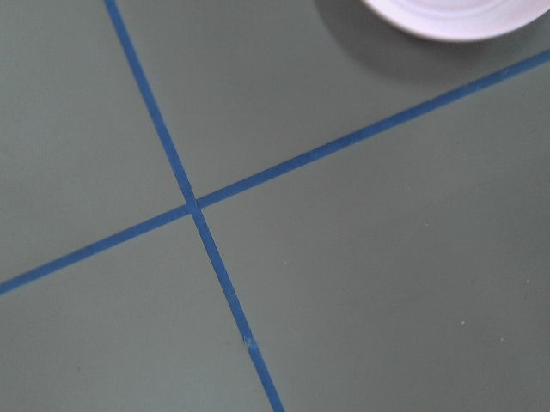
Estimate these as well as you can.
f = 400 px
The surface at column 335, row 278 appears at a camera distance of 0.371 m.
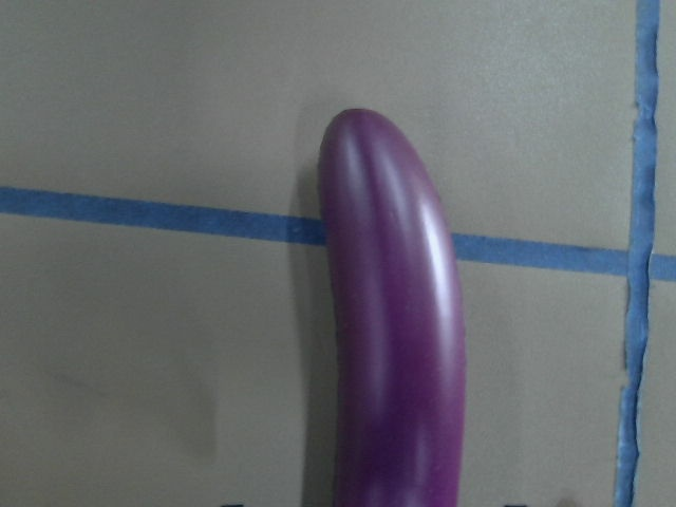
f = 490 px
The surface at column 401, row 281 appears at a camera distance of 0.153 m.
